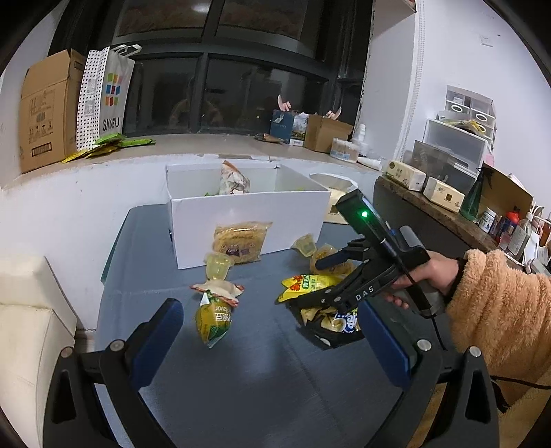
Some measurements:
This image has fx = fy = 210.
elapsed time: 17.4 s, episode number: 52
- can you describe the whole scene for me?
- it's an indoor room with a dark gray table holding a white open container and a scatter of small packaged items. someone in a fuzzy brown sleeve reaches in from the right, holding a black device. there are big dark windows at the back and a counter full of bottles, boxes and bins along the right.
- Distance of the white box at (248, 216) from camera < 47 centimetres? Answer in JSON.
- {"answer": true}
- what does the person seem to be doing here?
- handling small packaged items with a black handheld device
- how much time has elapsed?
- 17.4 s
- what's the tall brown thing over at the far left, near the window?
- a cardboard box
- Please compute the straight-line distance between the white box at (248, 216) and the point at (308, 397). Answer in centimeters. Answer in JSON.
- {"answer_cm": 26.2}
